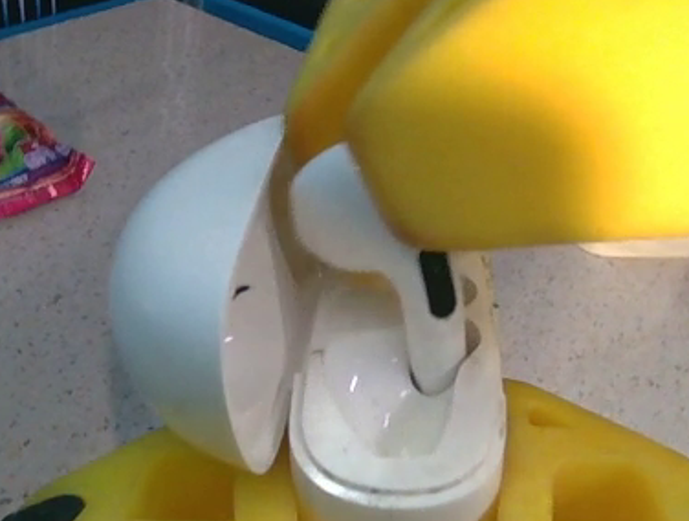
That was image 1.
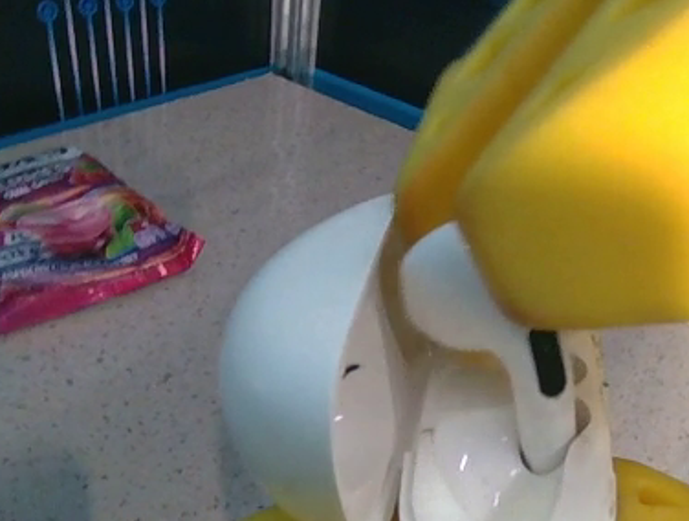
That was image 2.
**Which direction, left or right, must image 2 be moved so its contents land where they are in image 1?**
left

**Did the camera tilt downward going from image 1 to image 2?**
no

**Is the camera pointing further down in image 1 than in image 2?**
yes

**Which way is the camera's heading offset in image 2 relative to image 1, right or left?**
left

